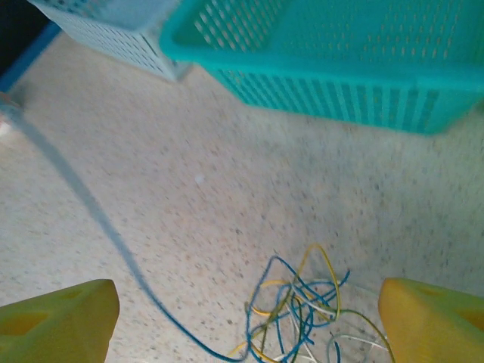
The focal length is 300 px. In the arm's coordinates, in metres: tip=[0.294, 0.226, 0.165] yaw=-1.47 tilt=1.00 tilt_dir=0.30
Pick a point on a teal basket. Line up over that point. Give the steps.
Teal basket: pixel (394, 64)
Spot straight below the gripper: (306, 324)
Offset right in the picture ≈ 0.074 m
Offset up in the picture ≈ 0.119 m
Picture right, in the arm's axes = (cos(yaw), sin(yaw)) = (cos(-1.47), sin(-1.47)) = (0.101, -0.995)
Picture up, in the arm's axes = (-sin(yaw), cos(yaw)) = (0.995, 0.101)
Move = offset right * picture right + offset up * picture up = 0.074 * (0.101, -0.995) + 0.119 * (0.995, 0.101) = (0.126, -0.062) m
Target = tip + move = (0.294, 0.226) + (0.126, -0.062) = (0.420, 0.164) m
Distance to move = sqrt(0.126^2 + (-0.062)^2) = 0.140 m
Lined up before moving (within 0.02 m)? 0.140 >= 0.02, so no
